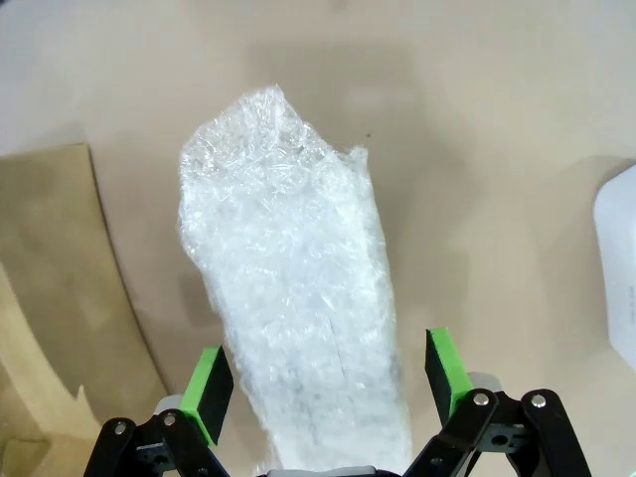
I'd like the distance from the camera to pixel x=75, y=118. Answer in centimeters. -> I'd estimate 16.4 cm.
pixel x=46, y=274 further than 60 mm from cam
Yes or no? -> Yes
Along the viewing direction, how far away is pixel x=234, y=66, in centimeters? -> The camera is 15.8 cm from pixel x=234, y=66.
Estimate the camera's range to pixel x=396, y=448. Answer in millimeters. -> About 126 mm from the camera.
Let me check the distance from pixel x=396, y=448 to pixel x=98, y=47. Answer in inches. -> roughly 9.7 in
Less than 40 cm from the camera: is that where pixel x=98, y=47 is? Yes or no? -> Yes
